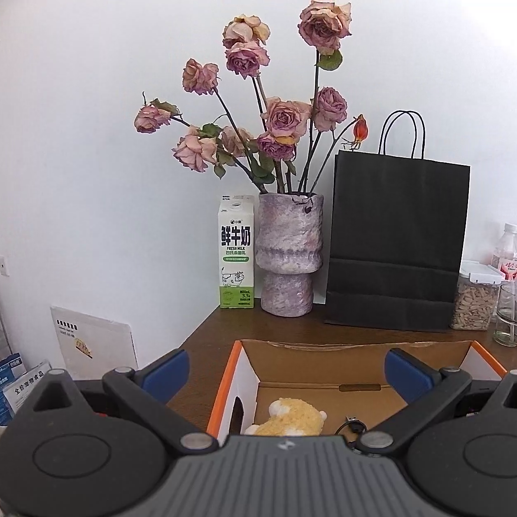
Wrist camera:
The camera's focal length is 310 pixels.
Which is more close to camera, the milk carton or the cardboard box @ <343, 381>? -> cardboard box
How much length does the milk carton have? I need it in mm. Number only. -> 236
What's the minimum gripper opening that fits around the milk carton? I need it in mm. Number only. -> 70
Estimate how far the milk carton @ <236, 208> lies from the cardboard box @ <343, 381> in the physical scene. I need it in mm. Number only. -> 390
